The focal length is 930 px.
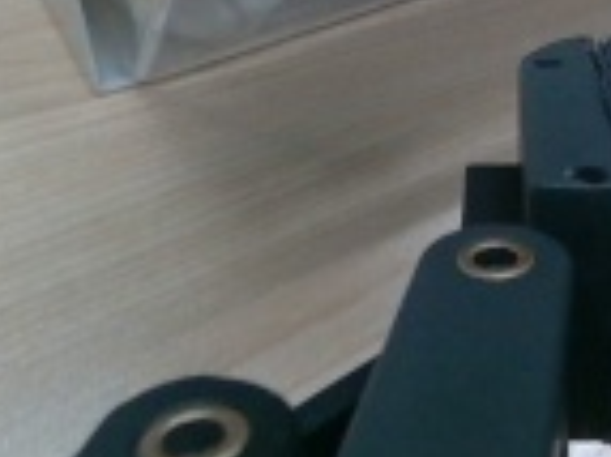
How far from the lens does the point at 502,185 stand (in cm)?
9.8

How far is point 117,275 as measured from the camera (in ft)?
0.69

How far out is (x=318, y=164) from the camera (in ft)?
0.75

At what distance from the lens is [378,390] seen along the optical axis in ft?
0.21

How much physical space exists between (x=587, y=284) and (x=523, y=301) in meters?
0.02

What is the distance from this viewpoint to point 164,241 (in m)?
0.21

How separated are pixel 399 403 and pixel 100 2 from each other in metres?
0.17

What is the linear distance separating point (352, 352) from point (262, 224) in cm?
3.7

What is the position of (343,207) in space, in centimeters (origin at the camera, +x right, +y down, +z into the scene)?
(0.9, -0.5, 22.1)

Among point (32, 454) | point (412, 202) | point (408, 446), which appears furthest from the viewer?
point (412, 202)

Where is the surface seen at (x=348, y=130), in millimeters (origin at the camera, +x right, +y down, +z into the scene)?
(11, -24, 233)

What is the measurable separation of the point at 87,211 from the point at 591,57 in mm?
131

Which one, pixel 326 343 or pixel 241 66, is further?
pixel 241 66

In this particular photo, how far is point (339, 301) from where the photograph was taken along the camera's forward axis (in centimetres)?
20.8

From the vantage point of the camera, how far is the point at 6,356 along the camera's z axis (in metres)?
0.20

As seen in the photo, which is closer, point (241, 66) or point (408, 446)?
point (408, 446)

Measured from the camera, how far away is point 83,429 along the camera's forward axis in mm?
193

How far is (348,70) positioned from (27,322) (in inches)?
3.76

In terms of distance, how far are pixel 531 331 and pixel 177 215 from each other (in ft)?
0.52

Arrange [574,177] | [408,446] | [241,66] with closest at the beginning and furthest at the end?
[408,446]
[574,177]
[241,66]

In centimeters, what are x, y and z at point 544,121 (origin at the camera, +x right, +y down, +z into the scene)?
(2.5, -1.1, 9.6)

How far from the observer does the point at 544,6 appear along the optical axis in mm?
261

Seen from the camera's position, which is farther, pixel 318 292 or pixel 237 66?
pixel 237 66
